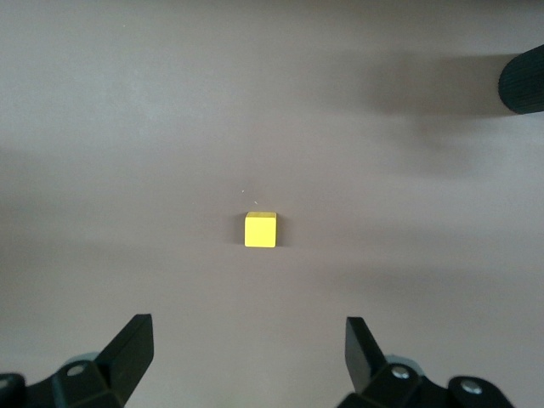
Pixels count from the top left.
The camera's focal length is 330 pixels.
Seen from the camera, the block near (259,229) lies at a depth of 53.2 cm.
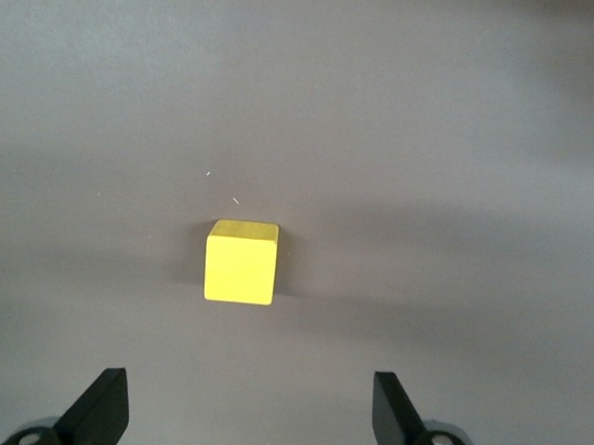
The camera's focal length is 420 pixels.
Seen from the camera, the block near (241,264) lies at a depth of 29.5 cm.
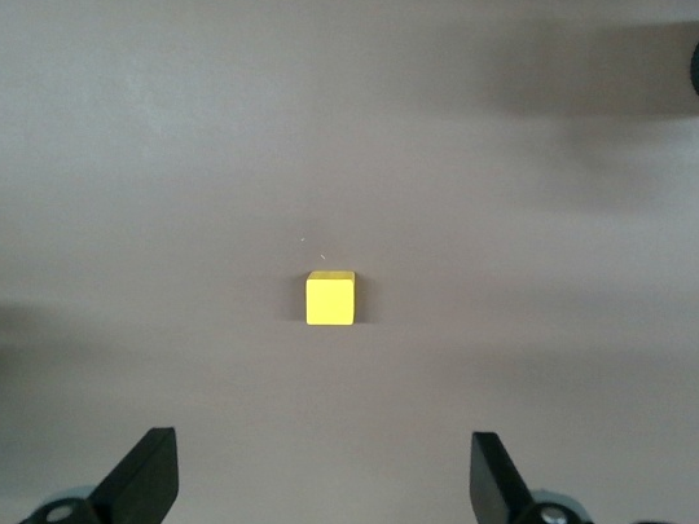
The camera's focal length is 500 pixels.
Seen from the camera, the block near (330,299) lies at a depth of 52.9 cm.
